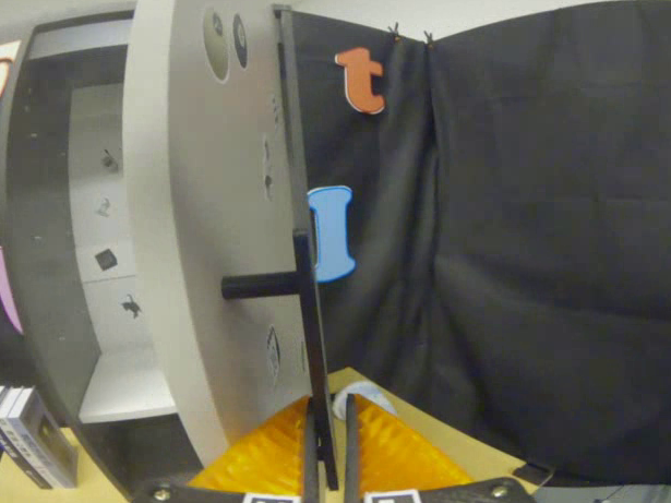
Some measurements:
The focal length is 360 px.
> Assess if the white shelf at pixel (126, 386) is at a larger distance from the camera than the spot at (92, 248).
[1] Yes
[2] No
2
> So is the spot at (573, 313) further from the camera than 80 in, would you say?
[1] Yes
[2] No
2
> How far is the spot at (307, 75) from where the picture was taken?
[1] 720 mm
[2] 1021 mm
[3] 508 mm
2
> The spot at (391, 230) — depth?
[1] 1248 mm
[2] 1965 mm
1
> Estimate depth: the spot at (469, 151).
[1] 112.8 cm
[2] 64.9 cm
1
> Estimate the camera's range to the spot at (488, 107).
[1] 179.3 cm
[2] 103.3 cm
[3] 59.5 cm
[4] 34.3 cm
2
